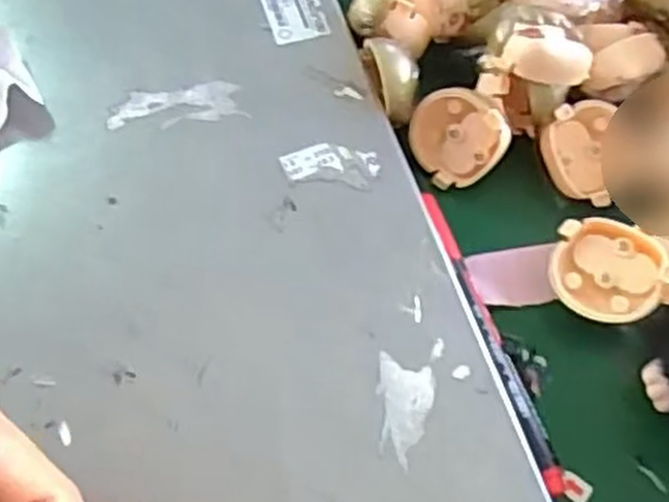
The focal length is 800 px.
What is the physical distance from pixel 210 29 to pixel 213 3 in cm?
2.1

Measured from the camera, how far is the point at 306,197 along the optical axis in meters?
0.382

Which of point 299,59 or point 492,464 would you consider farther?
point 299,59

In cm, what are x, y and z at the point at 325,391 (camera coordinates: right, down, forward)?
(-0.5, 5.6, 34.1)

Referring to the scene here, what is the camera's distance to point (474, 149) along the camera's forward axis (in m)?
0.407

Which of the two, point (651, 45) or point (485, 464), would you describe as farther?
point (651, 45)

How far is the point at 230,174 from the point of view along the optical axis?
386 mm

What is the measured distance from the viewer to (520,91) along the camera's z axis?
404 millimetres

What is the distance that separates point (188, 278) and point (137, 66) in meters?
0.126

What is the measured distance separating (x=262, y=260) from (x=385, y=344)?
0.065 meters

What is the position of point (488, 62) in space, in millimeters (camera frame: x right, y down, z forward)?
(78, -96, 403)

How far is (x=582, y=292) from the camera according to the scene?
1.272 feet

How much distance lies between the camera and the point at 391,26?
41.5 centimetres

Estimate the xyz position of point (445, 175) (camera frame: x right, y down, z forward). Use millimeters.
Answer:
(57, -40, 418)

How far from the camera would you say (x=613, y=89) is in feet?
1.357

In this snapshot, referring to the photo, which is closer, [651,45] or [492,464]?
[492,464]

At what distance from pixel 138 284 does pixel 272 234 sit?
0.211 feet

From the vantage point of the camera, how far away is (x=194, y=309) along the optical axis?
1.158 ft

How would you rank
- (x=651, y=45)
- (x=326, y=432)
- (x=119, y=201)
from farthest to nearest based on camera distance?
1. (x=651, y=45)
2. (x=119, y=201)
3. (x=326, y=432)

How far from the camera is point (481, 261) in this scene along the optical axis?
1.333 ft

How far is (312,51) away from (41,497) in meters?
0.279

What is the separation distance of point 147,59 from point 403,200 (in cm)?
15.5

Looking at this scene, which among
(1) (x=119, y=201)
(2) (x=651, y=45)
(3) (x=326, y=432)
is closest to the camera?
(3) (x=326, y=432)
